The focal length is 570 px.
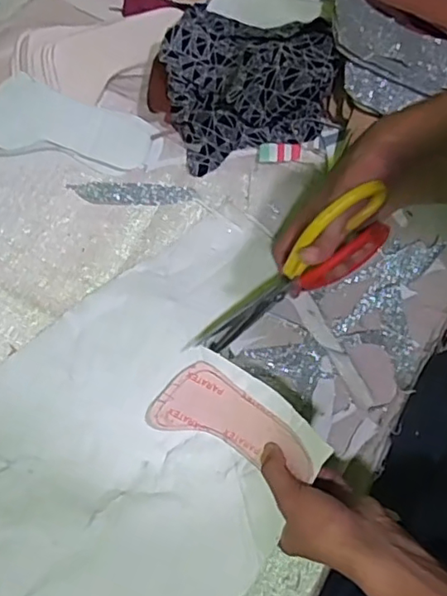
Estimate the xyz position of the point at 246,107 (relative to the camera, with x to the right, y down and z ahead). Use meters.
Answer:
(0.023, -0.199, 0.611)

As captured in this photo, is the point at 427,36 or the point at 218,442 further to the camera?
the point at 427,36

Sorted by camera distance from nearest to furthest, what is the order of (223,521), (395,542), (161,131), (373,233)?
(395,542)
(223,521)
(373,233)
(161,131)

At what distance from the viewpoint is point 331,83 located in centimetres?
60.5

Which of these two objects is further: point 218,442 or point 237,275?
point 237,275

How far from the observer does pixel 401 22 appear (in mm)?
641

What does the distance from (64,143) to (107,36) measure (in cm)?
12.8

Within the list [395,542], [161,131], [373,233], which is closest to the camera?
[395,542]

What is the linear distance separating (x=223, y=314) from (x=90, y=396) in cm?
15.3

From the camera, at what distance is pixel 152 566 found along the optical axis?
0.499 m

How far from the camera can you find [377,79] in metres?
0.613

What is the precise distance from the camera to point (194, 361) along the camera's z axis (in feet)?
1.754

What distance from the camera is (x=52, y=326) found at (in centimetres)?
56.5

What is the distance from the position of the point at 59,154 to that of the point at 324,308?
12.69 inches

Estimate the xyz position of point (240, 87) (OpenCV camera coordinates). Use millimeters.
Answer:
(17, -211, 589)

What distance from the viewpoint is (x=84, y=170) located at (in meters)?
0.606

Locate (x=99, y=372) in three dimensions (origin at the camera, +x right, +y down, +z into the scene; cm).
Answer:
(-12.2, 7.3, 55.1)

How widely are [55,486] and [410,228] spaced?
45.1cm

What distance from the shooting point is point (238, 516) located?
499mm

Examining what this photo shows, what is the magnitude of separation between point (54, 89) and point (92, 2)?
12.2 cm

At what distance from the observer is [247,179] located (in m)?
0.625

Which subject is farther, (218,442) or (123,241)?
(123,241)

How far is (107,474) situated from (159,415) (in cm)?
7.4
